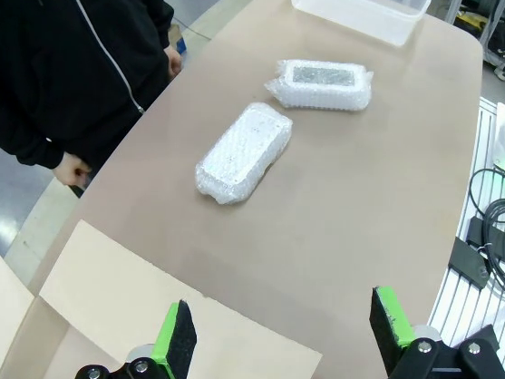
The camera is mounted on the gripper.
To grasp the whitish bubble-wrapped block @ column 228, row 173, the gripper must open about eighty-four millimetres.
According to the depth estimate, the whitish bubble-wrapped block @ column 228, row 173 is four hundred sixty-nine millimetres from the camera.
